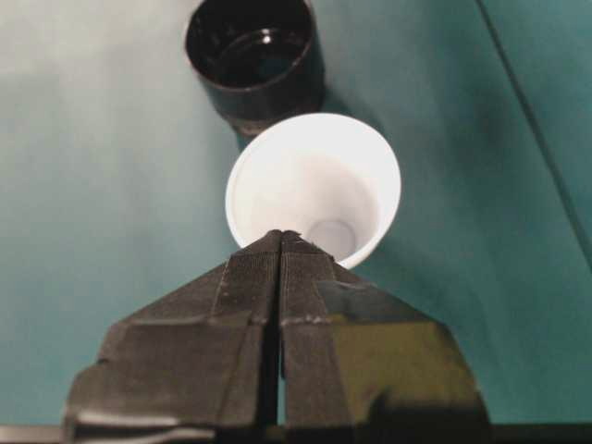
The spot at (x=254, y=61) from the point at (x=62, y=169), distance?
14.2 cm.
How far does the spot at (x=314, y=190) sit from the point at (x=488, y=120)?
11.5 cm.
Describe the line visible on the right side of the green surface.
It is a thin, dark, straight line running diagonally down towards the right.
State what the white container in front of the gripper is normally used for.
Holding drinks
What's the camera depth reading for the spot at (x=254, y=61)?
36.4 cm.
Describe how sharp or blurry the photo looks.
The photo looks somewhat soft and slightly blurry, with little fine detail.
